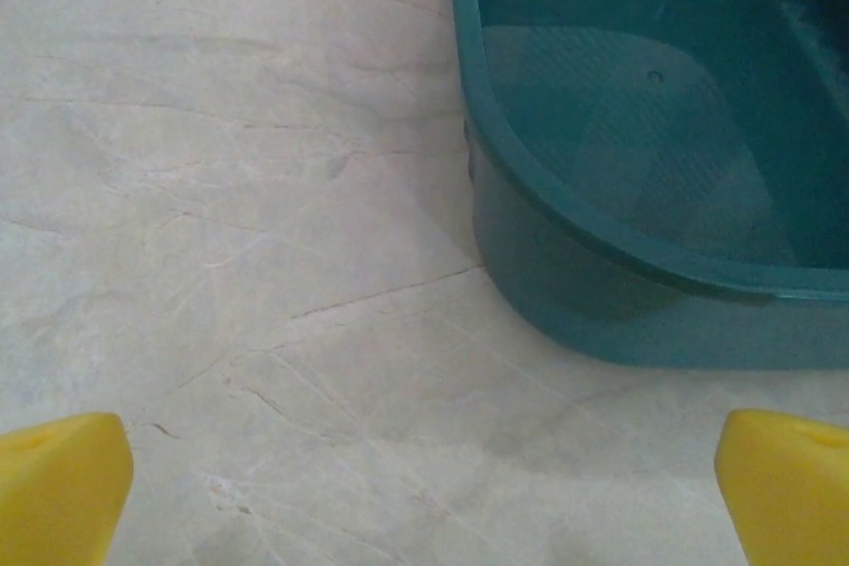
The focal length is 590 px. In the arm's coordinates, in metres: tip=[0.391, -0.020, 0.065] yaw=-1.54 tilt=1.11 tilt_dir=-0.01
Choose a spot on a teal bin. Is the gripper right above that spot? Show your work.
Teal bin: pixel (681, 29)
Spot straight below the gripper: (406, 511)
Offset right in the image ≈ 0.108 m
Offset up in the image ≈ 0.174 m
Image right, in the arm's axes = (cos(yaw), sin(yaw)) = (cos(-1.54), sin(-1.54)) = (0.031, -1.000)
Image up, in the arm's axes = (-sin(yaw), cos(yaw)) = (1.000, 0.031)
Move = offset right * image right + offset up * image up = 0.108 * (0.031, -1.000) + 0.174 * (1.000, 0.031) = (0.177, -0.103) m
Target = tip + move = (0.391, -0.020) + (0.177, -0.103) = (0.568, -0.123) m
Length of the move = sqrt(0.177^2 + (-0.103)^2) = 0.205 m
Lined up (within 0.02 m)? 0.205 >= 0.02, so no
